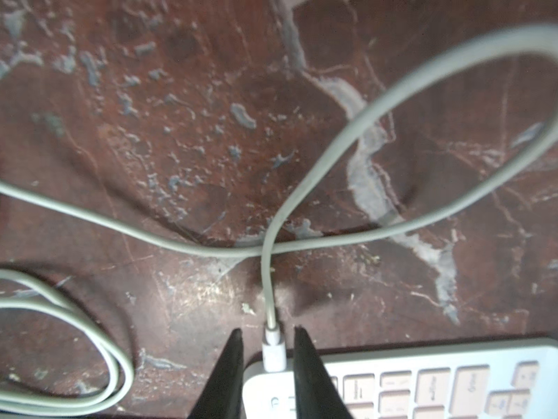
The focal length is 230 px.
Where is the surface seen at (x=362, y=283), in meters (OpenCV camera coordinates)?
(0.035, 0.029, 0.103)

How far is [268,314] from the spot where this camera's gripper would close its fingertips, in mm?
10

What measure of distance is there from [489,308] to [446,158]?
6.9 centimetres

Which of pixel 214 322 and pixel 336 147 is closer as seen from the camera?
pixel 336 147

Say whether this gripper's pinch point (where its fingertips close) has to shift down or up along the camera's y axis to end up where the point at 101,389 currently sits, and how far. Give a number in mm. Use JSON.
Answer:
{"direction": "down", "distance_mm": 39}

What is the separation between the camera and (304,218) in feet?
0.304

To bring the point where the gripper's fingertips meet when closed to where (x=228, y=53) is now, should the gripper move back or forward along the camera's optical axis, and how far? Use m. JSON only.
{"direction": "back", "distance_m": 0.021}

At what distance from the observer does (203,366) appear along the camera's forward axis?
0.381ft

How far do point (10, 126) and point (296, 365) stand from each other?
13.2 cm

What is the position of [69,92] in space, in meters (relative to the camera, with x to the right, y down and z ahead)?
(-0.072, -0.037, 0.077)

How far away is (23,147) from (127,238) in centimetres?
4.7

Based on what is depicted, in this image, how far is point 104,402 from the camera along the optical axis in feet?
0.394

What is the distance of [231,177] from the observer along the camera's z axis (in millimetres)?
87

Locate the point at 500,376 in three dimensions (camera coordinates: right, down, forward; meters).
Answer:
(0.102, 0.072, 0.115)

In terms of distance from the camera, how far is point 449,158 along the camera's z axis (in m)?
0.087

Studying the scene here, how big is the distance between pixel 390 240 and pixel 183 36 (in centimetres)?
10.1

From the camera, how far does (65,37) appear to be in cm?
7.2

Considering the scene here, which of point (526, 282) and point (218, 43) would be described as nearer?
point (218, 43)

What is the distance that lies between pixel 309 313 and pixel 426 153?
7.6 centimetres

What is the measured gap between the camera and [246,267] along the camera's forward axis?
0.325ft

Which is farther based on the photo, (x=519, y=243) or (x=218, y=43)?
(x=519, y=243)

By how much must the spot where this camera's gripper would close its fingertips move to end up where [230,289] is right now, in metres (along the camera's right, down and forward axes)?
(-0.017, -0.017, 0.006)

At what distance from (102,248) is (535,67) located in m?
0.167

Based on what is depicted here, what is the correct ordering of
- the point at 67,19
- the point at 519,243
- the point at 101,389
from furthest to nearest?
the point at 101,389 > the point at 519,243 > the point at 67,19

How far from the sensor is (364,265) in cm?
10.0

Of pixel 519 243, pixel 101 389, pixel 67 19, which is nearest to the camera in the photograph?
pixel 67 19

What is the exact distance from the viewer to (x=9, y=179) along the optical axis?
0.279 feet
